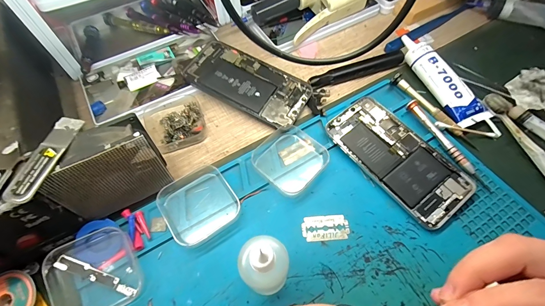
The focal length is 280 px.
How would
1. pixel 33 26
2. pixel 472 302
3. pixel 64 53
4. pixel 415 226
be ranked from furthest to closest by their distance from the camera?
pixel 64 53
pixel 33 26
pixel 415 226
pixel 472 302

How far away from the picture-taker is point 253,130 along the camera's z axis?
1.051 ft

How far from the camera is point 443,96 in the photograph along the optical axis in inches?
12.47

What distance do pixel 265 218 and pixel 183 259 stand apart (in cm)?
7.9

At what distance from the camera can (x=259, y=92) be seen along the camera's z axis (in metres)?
0.328

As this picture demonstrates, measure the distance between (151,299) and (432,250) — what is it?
0.791 feet

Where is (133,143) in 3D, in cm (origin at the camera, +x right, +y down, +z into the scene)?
(-10.3, -0.7, 21.0)

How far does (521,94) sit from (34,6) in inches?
20.69

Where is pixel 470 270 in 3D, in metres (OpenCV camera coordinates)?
(0.115, 0.068, 0.164)

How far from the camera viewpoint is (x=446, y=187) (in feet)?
0.878

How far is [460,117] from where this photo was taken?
0.304m

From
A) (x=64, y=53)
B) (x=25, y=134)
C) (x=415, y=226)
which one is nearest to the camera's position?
(x=25, y=134)

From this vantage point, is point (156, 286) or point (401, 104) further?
point (401, 104)

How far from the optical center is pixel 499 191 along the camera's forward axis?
272 mm

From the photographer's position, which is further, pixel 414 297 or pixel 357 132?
pixel 357 132

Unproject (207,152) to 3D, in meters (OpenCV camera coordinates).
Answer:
(-0.070, -0.001, 0.306)

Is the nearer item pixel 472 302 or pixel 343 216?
pixel 472 302

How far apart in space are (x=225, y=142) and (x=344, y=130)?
13.0 centimetres

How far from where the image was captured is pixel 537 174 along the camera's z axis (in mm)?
281

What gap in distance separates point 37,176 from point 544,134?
0.456 meters

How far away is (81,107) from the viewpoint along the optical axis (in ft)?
1.101

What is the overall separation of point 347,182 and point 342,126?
0.063 meters

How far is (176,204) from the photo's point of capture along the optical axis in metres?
0.267
